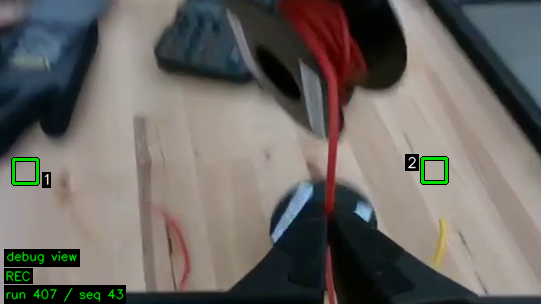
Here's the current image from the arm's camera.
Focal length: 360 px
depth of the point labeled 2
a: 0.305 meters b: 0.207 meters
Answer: a
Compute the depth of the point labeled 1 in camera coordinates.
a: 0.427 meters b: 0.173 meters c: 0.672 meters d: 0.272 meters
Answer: d
